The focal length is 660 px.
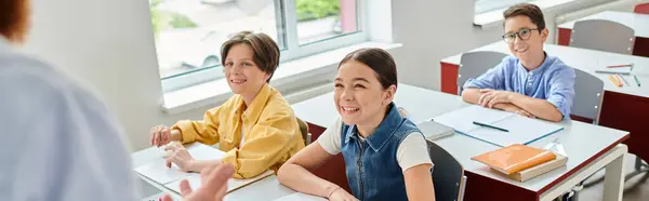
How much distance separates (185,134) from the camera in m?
2.45

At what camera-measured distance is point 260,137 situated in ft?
7.03

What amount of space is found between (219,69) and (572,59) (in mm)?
1878

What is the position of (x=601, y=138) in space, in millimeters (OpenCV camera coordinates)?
(957, 132, 2279)

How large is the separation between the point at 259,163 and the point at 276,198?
0.17 meters

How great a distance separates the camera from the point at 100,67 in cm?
289

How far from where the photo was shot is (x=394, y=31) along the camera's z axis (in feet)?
13.7

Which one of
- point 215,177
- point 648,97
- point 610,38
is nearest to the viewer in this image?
point 215,177

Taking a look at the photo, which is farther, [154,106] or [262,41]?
[154,106]

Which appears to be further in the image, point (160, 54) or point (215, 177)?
point (160, 54)

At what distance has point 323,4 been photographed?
4062 mm

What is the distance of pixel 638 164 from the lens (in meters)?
3.59

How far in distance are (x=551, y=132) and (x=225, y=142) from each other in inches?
46.5

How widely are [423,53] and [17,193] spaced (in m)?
3.91

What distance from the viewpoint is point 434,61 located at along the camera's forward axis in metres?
4.50

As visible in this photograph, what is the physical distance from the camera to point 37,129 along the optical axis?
638mm

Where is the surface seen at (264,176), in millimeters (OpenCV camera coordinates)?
(-193, 245, 2123)

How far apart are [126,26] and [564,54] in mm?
2265

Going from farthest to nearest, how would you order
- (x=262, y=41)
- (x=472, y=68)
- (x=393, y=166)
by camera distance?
(x=472, y=68), (x=262, y=41), (x=393, y=166)

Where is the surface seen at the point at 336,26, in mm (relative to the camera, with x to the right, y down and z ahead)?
(79, -470, 4191)

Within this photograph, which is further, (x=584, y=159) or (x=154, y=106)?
(x=154, y=106)

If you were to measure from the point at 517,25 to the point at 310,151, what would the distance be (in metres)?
1.19

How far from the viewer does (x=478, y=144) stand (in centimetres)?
231
